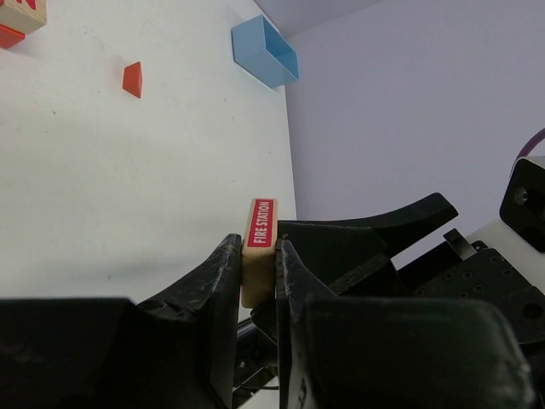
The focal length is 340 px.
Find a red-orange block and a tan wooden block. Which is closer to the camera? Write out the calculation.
Red-orange block: pixel (133, 72), depth ≈ 41.0 cm
Tan wooden block: pixel (261, 227), depth ≈ 14.6 cm
Depths: 14.6 < 41.0
Closer: tan wooden block
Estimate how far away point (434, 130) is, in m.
0.755
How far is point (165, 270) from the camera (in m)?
0.440
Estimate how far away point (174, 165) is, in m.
0.477
